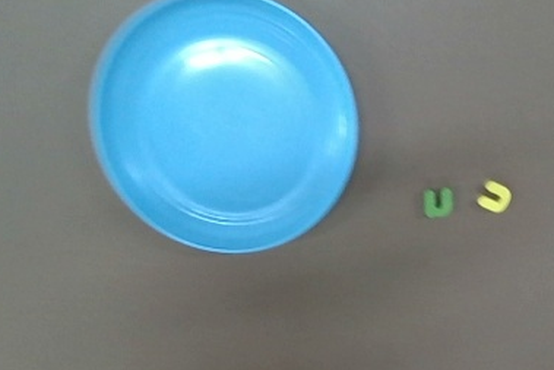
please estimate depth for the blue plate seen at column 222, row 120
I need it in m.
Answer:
0.445
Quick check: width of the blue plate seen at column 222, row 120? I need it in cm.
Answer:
20.0
